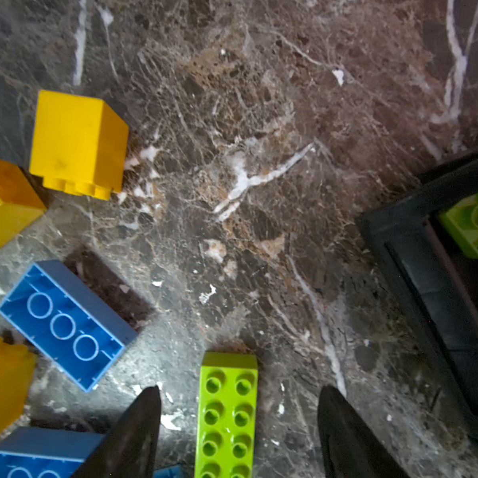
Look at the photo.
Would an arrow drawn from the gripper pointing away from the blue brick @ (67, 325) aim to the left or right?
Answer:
Right
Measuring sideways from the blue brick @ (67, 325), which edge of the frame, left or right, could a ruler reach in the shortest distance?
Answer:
Left
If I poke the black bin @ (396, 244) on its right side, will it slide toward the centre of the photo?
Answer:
Yes
